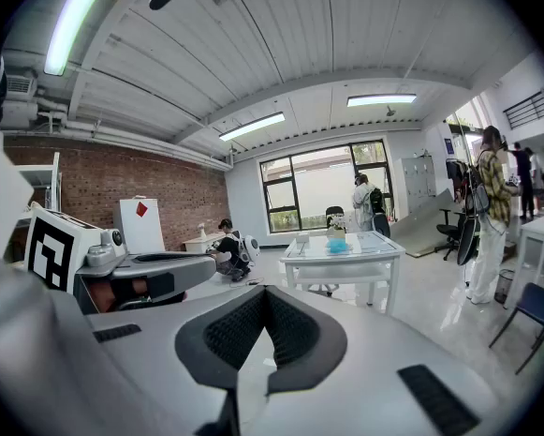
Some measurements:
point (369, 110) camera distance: 221.0 centimetres
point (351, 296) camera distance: 140.8 centimetres
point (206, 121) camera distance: 200.7 centimetres
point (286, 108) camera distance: 218.2 centimetres
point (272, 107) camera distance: 211.8 centimetres
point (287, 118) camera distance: 252.8 centimetres
